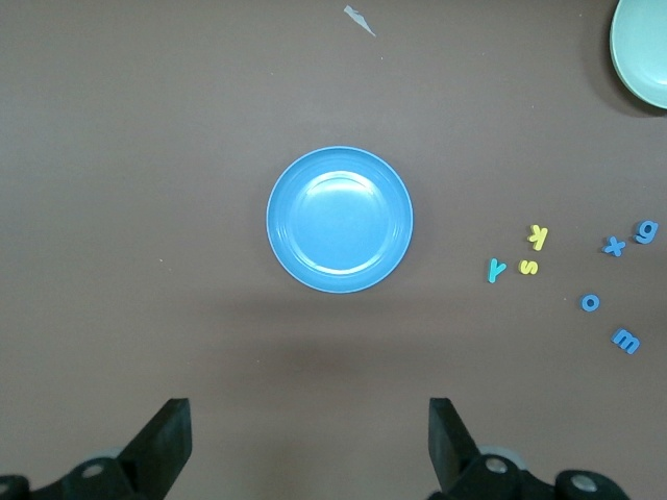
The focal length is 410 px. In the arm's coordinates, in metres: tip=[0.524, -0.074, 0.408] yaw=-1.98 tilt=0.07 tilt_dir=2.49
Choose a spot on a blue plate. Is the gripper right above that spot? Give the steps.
Blue plate: at (339, 210)
Spot straight below the gripper: (334, 254)
Error right in the picture ≈ 0.009 m
Error up in the picture ≈ 0.060 m
Picture right, in the arm's axes = (cos(yaw), sin(yaw)) = (cos(-1.98), sin(-1.98)) = (-0.398, -0.917)
Picture up, in the arm's axes = (-sin(yaw), cos(yaw)) = (0.917, -0.398)
Move = error right * picture right + error up * picture up = 0.009 * (-0.398, -0.917) + 0.060 * (0.917, -0.398) = (0.051, -0.032) m
Goal = tip + move = (0.524, -0.074) + (0.051, -0.032) = (0.575, -0.106) m
Distance to move = sqrt(0.051^2 + (-0.032)^2) = 0.060 m
Lined up (within 0.02 m)? 0.060 >= 0.02, so no
